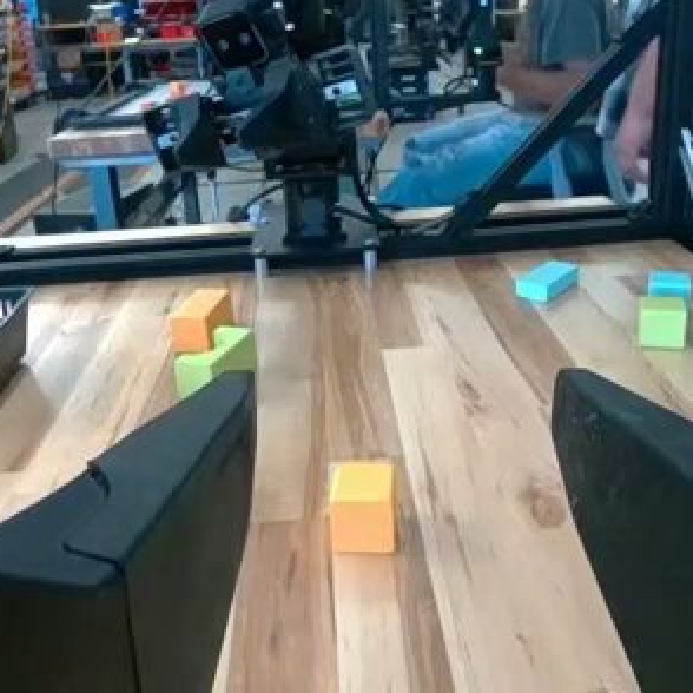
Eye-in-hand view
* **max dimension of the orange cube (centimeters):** 4.2
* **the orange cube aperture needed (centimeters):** 2.9
